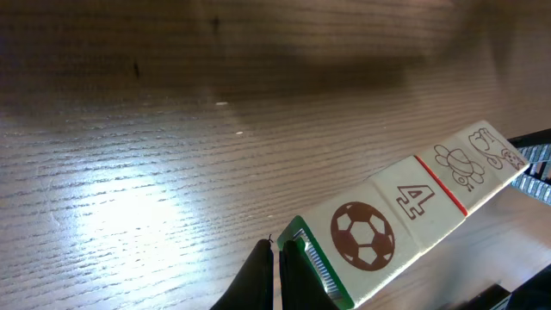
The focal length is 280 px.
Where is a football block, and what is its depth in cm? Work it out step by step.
Position in the image: (370, 231)
Edge pixels: (378, 173), (435, 244)
Apparent span = √((435 − 378)² + (244 − 173)²) = 91 px
Physical span ≈ 3.1 cm
Depth = focal length × physical span / apparent span = 280 × 3.1 / 91 = 9.5 cm
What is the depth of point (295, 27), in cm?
13.8
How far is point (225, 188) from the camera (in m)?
0.150
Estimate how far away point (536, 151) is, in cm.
13.4
